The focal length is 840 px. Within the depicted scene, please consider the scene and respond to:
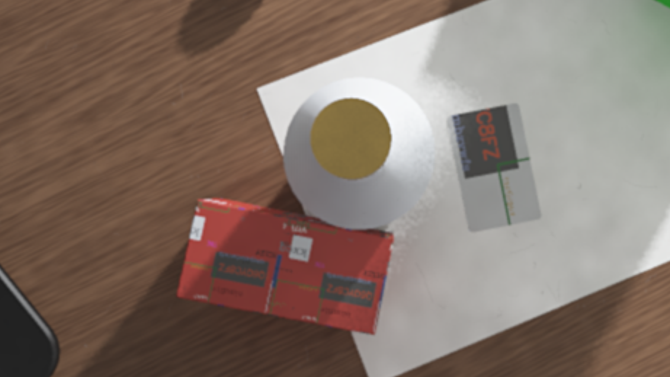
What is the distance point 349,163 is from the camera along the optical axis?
31.0 cm

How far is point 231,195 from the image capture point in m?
0.616

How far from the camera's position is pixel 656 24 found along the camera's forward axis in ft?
1.965

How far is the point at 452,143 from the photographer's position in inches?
23.86

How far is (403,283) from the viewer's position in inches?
23.95

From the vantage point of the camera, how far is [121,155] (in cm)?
62.0

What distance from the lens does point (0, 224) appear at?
625mm

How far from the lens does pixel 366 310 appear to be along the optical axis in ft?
1.738

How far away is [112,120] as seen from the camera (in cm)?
62.1
